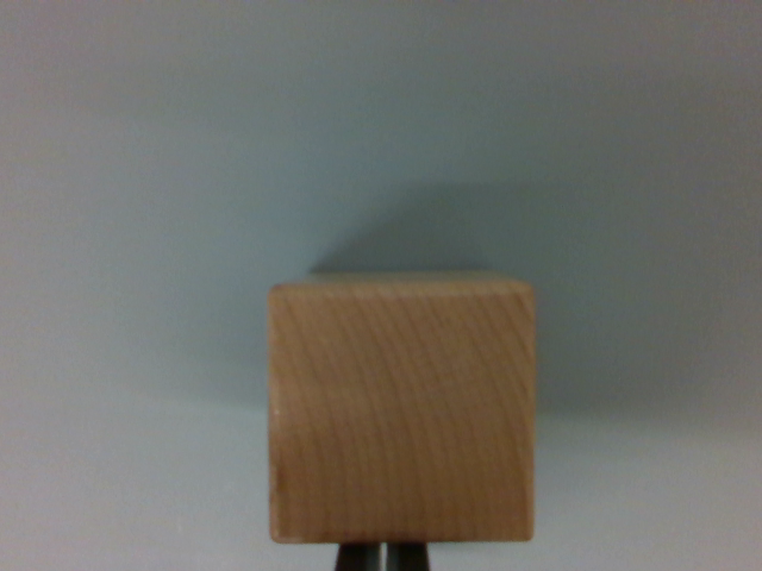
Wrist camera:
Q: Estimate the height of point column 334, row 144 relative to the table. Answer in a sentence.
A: It's 0.000 m up.
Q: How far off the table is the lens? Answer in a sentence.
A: It's 0.160 m up.
